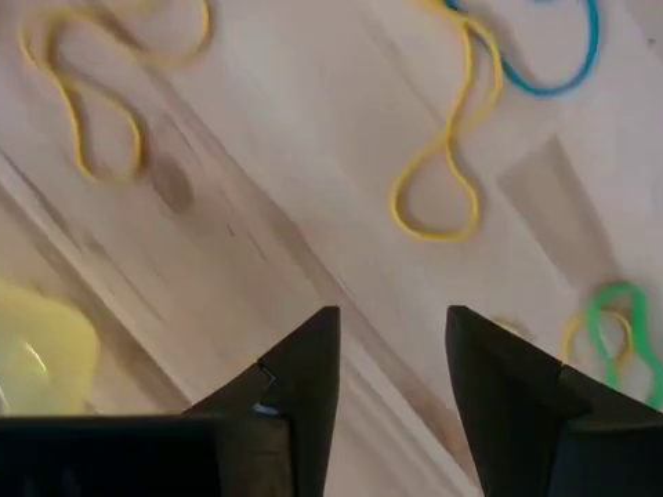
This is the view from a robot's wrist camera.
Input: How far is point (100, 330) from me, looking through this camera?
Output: 226 millimeters.
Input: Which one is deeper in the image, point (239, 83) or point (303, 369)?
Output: Point (239, 83).
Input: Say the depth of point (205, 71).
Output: 197 millimeters.
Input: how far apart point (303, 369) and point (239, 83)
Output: 158 millimeters.
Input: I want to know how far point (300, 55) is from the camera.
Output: 192 millimeters.
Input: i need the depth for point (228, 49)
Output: 195 millimeters.
